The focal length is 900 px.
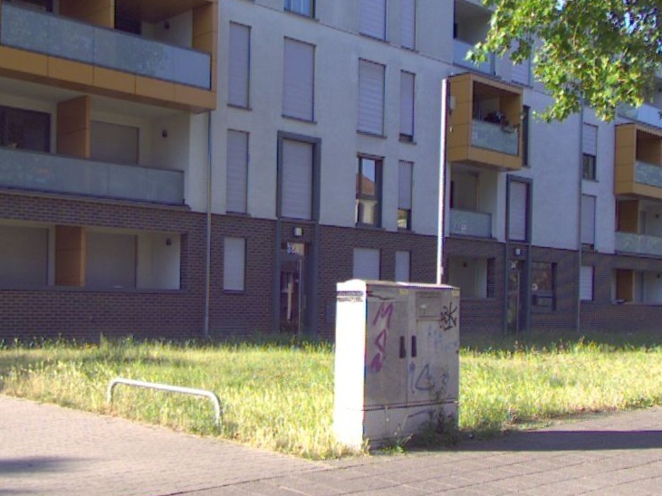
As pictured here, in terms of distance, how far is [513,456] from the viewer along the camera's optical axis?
25.6 ft

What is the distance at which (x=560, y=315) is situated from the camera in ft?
123

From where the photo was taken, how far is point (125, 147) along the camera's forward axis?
974 inches

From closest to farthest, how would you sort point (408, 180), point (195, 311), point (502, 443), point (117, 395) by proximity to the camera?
point (502, 443), point (117, 395), point (195, 311), point (408, 180)

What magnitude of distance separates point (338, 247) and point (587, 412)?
17.8 metres

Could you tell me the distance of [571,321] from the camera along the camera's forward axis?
126ft

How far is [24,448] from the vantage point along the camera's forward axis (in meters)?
6.99

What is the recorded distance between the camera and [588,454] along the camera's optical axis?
813cm

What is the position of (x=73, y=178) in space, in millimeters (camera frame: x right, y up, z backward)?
(-6347, 1660, -21707)

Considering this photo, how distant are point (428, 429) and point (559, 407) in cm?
292

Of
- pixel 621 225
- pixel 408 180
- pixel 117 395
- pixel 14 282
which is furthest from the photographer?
pixel 621 225

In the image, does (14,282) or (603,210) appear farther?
(603,210)

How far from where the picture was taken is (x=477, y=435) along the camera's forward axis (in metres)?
8.77

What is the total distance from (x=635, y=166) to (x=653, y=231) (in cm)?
466

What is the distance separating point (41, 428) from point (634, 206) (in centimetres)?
3958

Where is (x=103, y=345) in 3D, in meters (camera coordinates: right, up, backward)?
(-5.03, -2.06, -19.40)

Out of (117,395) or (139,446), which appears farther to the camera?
(117,395)

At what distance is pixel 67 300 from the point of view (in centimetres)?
2122

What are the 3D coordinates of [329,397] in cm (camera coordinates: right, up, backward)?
(-3, -136, -844)

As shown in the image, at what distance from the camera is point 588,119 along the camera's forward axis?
3954cm

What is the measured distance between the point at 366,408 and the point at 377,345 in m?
0.55

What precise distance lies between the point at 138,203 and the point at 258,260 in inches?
173

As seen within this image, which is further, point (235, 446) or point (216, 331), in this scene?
point (216, 331)
